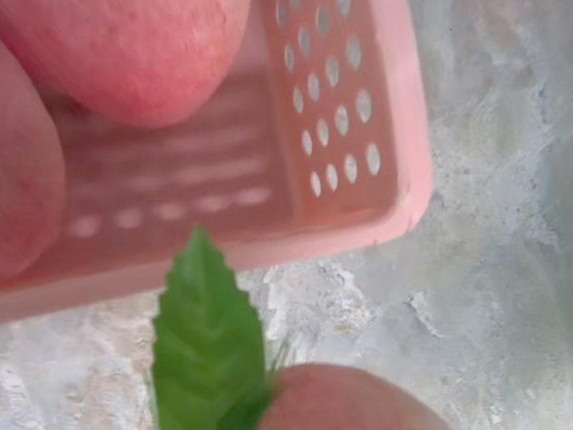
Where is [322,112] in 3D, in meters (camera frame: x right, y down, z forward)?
(0.013, -0.032, 0.192)

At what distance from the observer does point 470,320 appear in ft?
0.818

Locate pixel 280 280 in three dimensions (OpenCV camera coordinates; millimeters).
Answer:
(-2, 28, 228)

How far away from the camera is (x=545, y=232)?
10.38 inches

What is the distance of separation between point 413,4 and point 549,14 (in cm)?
7.4

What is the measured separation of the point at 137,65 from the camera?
0.518 feet

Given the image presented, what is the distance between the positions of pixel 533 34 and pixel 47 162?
232mm

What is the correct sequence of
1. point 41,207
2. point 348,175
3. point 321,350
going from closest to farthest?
point 41,207, point 348,175, point 321,350

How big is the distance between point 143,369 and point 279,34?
133 mm

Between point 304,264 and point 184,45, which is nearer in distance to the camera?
point 184,45

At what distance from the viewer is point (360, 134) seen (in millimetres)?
171

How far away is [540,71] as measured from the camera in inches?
10.62

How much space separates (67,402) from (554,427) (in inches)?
9.21

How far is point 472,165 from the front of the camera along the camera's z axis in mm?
257

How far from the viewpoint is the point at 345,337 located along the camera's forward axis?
0.233 metres

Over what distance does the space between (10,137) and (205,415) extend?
0.096 m

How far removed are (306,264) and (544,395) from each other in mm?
142

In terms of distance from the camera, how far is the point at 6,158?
0.138 meters

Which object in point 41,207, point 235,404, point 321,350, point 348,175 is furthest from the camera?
point 321,350

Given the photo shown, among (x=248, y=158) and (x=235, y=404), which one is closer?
(x=235, y=404)

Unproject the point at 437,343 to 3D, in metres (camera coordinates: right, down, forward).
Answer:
(0.072, 0.059, 0.244)

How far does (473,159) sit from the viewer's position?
0.257 meters
